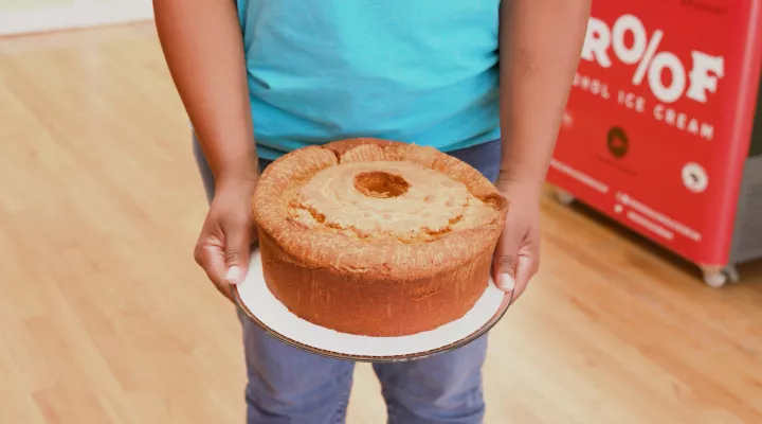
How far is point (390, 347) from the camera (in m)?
0.736
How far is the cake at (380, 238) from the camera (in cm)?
73.8
